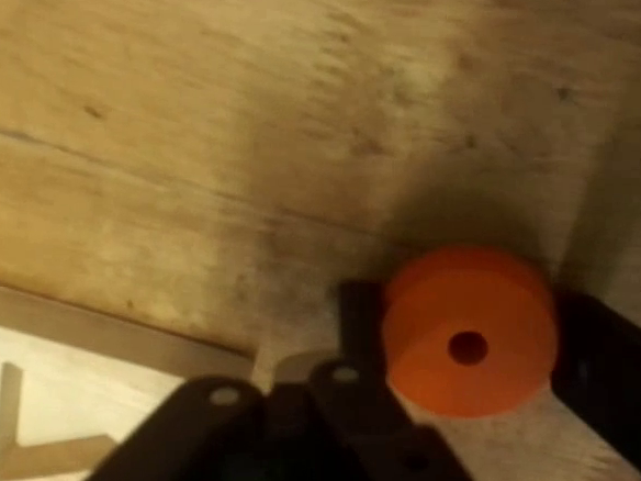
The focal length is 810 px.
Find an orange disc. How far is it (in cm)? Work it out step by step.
Pixel: (468, 316)
Endpoints: (469, 246), (469, 416)
Span in pixels = 416 − 246 = 170 px
Real span ≈ 3.3 cm
Distance from the camera = focal length × real span / span in pixels = 810 × 3.3 / 170 = 15.7 cm
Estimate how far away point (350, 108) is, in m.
0.150
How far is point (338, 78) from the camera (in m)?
0.148
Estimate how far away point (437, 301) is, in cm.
14.9
